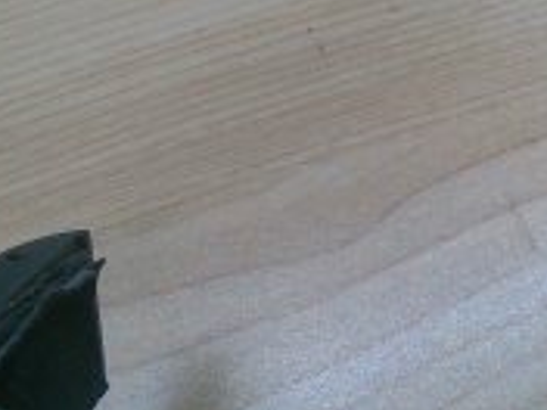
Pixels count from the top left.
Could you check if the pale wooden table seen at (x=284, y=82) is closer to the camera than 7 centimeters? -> No
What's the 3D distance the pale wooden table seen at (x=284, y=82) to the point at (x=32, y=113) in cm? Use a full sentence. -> The direct distance between the pale wooden table seen at (x=284, y=82) and the point at (x=32, y=113) works out to 6 centimeters.
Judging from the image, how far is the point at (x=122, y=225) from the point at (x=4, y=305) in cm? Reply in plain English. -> Straight-line distance, the point at (x=122, y=225) to the point at (x=4, y=305): 6 centimeters.
